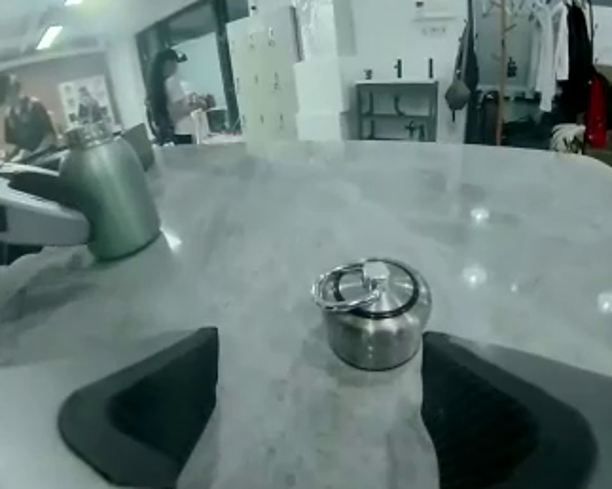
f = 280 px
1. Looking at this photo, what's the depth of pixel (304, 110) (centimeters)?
269.3 centimeters
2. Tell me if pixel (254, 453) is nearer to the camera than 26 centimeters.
yes
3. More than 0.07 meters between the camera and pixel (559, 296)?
yes
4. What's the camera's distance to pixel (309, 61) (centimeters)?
238.4 centimeters
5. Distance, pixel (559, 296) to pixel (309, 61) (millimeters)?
2860 millimeters
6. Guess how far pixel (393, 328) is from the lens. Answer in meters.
0.125 meters
